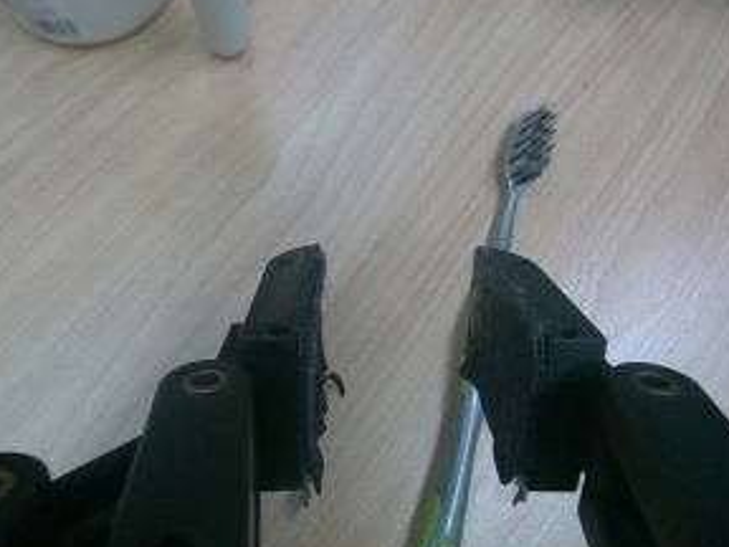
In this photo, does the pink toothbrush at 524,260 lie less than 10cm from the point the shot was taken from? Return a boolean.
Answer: Can't see any pink toothbrush
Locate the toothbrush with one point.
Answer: 502,226
